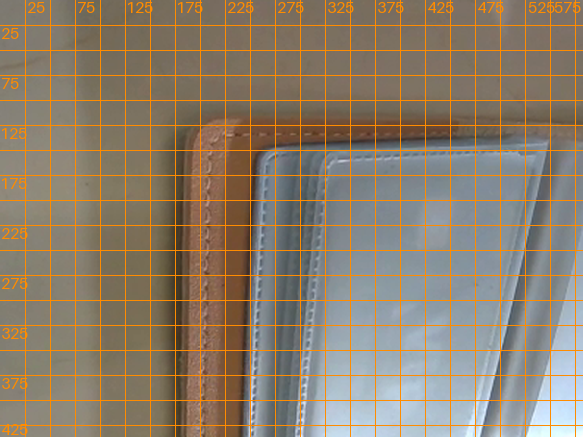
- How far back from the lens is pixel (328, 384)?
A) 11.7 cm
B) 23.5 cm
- A)
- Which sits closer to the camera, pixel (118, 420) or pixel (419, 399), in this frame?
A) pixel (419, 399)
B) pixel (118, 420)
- B)
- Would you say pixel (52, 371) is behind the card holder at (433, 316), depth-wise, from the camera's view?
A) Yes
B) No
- B)
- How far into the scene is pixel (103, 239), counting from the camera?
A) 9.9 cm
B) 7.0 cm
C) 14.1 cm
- A)
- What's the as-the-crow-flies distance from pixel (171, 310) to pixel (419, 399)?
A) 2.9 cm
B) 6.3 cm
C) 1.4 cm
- B)
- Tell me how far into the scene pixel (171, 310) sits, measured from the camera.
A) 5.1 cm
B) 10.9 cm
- B)
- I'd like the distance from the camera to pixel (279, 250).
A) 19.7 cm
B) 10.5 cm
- B)
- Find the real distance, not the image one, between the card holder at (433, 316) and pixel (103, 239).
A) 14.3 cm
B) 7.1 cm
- B)
